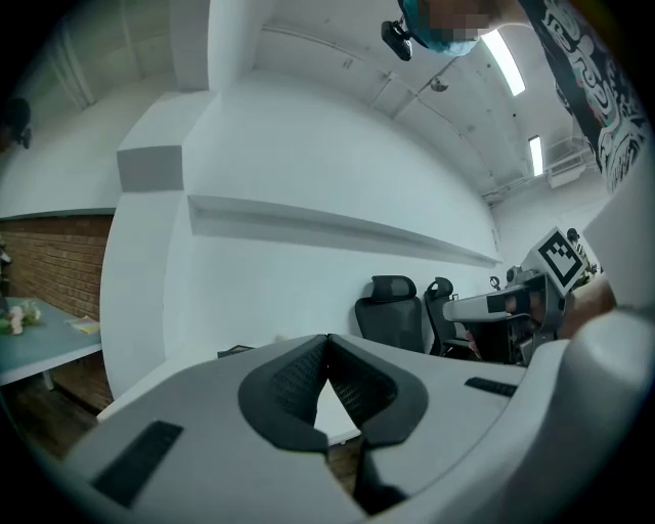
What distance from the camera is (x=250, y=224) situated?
0.831 meters

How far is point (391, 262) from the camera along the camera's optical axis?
1217 millimetres

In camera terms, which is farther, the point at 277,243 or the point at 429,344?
the point at 429,344

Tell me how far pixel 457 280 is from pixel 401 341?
4.860ft

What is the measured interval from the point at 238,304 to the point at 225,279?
0.487 feet

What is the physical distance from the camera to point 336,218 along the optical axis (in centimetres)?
94.5

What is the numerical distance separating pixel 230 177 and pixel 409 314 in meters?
1.420

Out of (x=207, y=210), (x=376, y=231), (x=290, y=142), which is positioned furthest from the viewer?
(x=376, y=231)

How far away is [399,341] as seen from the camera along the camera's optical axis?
36.58 inches

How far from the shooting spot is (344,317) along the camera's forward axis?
0.962 meters

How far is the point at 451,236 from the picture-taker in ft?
4.868

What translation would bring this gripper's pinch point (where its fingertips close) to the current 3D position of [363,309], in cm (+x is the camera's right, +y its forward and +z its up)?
(21.9, 84.2, -26.5)

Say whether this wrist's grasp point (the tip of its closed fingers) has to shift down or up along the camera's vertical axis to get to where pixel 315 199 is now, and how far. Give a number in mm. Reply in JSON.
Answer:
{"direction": "up", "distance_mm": 401}

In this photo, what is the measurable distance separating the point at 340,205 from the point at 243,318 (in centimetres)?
84.8

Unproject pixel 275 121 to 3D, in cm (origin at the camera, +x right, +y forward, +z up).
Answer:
(-37.2, 84.2, 98.2)

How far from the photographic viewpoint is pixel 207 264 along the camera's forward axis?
0.699m

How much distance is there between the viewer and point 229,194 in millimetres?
655

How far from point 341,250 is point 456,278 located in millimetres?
1776

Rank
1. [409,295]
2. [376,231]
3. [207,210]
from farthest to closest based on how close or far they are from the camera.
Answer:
[376,231]
[409,295]
[207,210]

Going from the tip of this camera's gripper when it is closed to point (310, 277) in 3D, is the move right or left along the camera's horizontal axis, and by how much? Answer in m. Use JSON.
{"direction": "left", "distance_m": 0.116}

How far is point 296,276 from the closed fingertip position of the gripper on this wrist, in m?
0.804

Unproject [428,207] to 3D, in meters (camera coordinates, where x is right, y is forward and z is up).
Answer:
(1.010, 1.362, 0.536)

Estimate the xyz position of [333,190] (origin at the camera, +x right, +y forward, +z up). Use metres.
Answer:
(0.029, 0.903, 0.427)

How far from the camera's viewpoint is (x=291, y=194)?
0.786m

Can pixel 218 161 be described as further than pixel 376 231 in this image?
No

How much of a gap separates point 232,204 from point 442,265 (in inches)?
81.27

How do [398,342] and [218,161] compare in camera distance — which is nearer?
[218,161]
